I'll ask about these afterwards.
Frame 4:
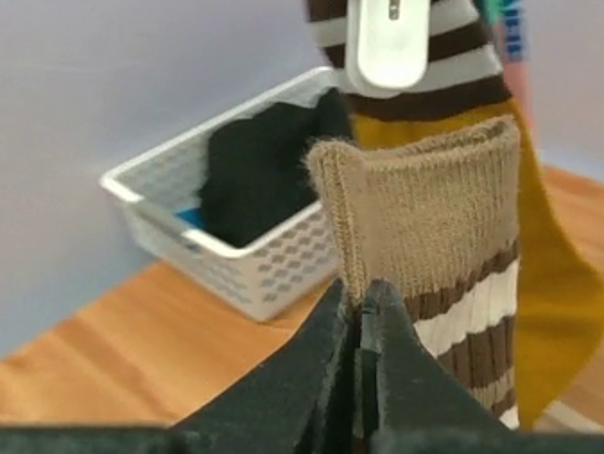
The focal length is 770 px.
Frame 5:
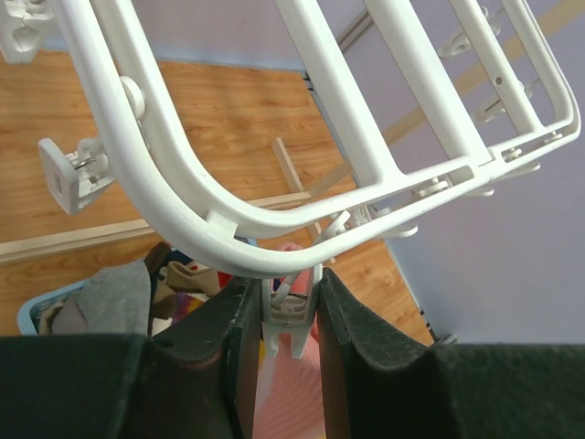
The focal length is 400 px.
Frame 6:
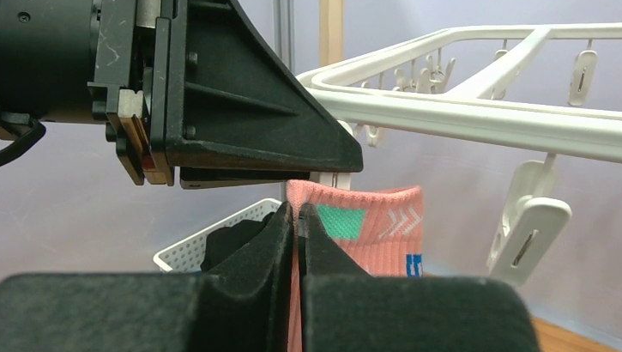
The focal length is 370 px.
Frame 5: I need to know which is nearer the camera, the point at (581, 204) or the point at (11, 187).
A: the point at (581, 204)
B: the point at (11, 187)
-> B
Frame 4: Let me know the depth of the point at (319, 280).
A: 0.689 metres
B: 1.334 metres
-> A
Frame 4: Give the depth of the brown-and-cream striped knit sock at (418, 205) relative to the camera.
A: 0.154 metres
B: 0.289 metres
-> A
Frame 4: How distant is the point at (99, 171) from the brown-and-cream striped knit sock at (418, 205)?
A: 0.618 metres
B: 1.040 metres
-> A
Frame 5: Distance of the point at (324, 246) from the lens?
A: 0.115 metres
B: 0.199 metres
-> A
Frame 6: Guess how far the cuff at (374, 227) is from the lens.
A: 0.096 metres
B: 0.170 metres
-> B
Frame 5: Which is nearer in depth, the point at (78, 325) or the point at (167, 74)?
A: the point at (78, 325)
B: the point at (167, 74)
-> A
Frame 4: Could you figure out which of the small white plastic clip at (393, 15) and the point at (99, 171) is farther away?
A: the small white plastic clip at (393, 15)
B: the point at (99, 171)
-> B
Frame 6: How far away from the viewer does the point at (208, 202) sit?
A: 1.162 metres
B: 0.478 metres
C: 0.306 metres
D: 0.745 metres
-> D
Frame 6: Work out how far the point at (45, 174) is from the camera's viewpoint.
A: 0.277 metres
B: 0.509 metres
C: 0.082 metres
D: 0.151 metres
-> B
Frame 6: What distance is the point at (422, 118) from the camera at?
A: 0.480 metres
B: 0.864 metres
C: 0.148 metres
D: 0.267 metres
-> C
